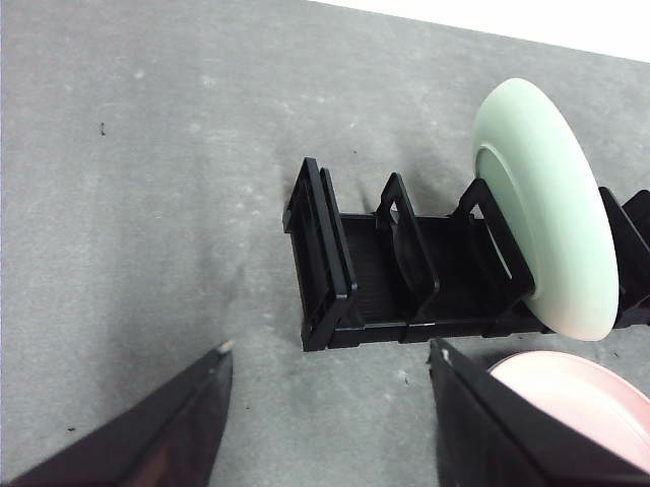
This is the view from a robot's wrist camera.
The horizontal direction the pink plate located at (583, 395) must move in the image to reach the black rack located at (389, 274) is left.
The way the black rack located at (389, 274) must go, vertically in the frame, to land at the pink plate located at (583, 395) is down.
